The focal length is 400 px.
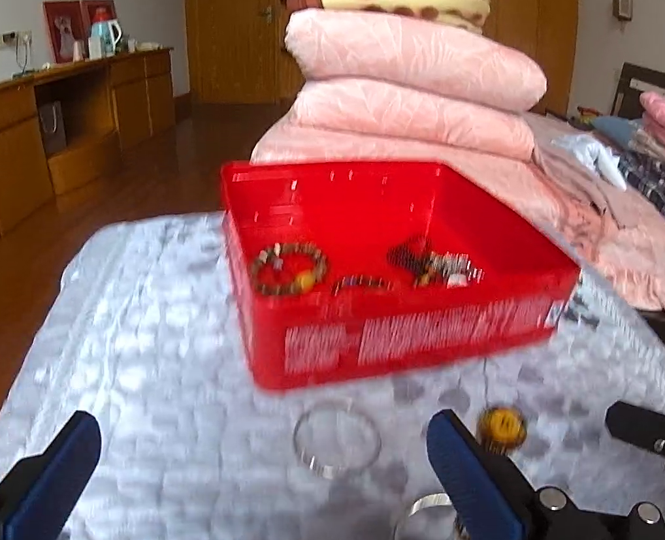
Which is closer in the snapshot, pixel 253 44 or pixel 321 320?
pixel 321 320

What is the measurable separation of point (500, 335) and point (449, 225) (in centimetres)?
20.2

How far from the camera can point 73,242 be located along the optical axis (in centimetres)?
127.1

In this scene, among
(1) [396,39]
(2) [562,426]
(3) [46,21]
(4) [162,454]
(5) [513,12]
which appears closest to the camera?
(4) [162,454]

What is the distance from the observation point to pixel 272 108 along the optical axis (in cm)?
351.0

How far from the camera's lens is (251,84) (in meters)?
3.651

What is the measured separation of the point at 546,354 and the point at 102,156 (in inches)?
81.86

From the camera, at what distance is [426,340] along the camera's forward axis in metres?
0.240

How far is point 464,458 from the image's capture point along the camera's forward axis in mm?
85

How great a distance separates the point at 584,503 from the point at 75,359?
0.344m

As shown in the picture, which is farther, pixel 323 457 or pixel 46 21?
pixel 46 21

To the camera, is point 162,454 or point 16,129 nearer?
point 162,454

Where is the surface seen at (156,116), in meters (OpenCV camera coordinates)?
(-1.137, -1.064, 2.384)

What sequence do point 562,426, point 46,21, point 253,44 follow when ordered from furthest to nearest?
point 253,44 > point 46,21 > point 562,426

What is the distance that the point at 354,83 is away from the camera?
90.9 centimetres

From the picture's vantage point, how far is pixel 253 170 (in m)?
0.380

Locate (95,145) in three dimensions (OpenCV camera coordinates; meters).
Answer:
(-1.144, -0.654, 1.678)

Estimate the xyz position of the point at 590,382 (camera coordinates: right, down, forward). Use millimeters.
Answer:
(205, 80, 257)

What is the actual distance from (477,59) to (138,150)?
211.5cm

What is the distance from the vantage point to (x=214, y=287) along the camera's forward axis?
31.6cm

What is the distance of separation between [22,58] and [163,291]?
7.423ft

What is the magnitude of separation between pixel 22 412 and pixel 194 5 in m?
4.288

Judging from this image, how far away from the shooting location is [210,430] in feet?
0.664
